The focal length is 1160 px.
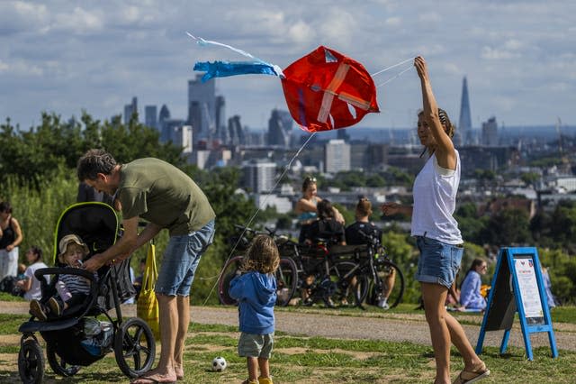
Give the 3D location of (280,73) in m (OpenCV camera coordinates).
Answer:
(-0.06, -0.94, 9.21)

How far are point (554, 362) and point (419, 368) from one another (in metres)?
1.17

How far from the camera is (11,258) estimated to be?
57.5 ft

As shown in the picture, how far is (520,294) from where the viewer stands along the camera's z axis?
969 centimetres

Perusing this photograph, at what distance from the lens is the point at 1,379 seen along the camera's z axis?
28.2 feet

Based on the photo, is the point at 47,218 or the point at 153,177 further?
the point at 47,218

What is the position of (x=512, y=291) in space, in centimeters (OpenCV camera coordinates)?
(191, 85, 983)

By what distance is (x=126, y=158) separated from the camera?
2055 inches

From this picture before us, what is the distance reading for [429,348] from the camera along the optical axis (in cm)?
1004

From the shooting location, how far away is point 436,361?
762cm

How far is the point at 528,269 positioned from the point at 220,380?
120 inches

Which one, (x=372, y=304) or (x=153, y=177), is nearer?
(x=153, y=177)

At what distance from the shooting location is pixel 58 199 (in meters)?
34.0

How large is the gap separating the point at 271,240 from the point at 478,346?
8.72 ft

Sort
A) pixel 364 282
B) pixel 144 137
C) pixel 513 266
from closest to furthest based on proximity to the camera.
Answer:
pixel 513 266, pixel 364 282, pixel 144 137

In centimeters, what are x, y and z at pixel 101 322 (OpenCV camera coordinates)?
(-138, 96, 852)

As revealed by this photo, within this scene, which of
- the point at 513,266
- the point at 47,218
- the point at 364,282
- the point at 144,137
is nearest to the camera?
the point at 513,266

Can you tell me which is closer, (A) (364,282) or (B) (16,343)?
(B) (16,343)

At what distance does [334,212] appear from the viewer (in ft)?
50.6

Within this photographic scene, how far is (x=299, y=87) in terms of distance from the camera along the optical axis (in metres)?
9.30

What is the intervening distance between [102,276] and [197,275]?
27.0 meters

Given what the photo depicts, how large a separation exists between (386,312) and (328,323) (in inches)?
76.8

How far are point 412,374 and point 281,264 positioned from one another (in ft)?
22.7
